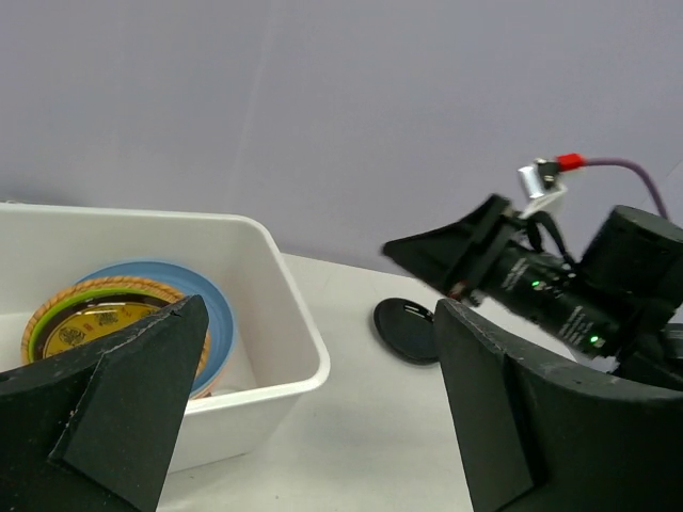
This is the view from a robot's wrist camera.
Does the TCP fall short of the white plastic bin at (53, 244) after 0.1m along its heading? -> yes
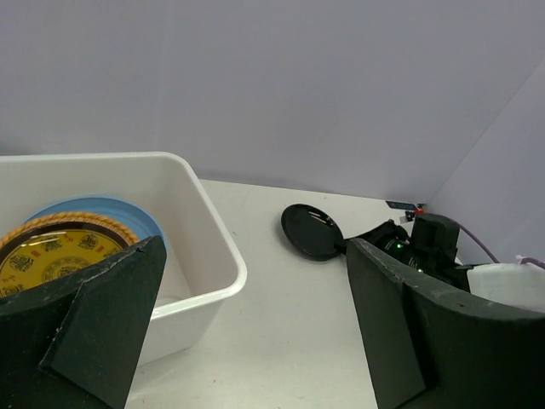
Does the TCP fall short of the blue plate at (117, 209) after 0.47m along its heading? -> no
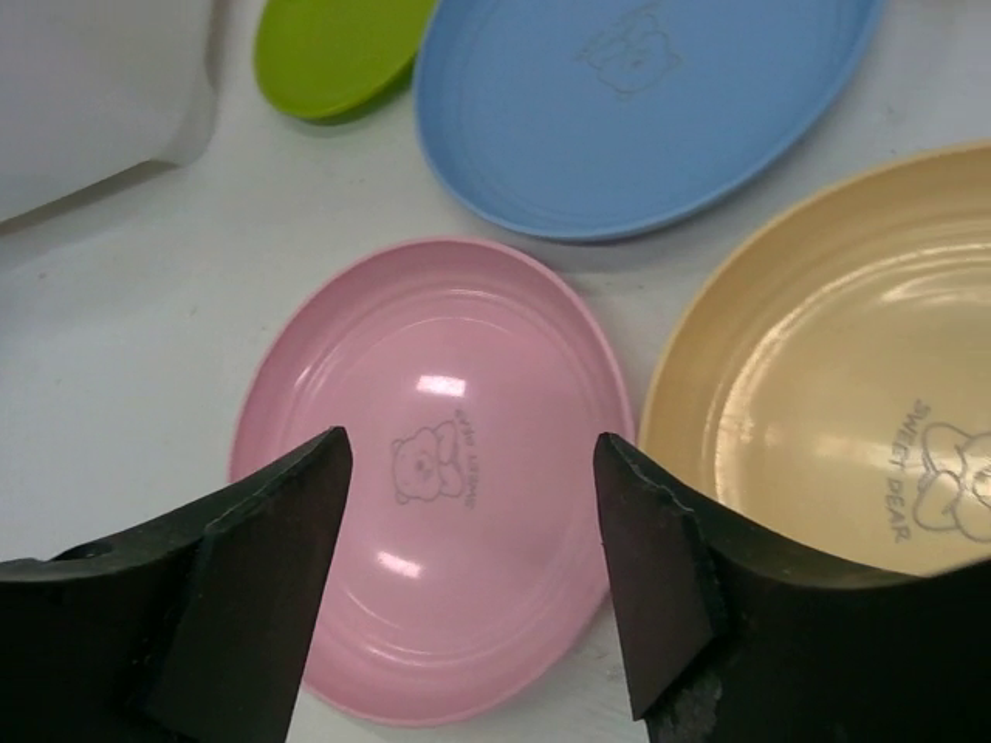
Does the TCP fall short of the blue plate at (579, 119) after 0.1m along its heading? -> yes
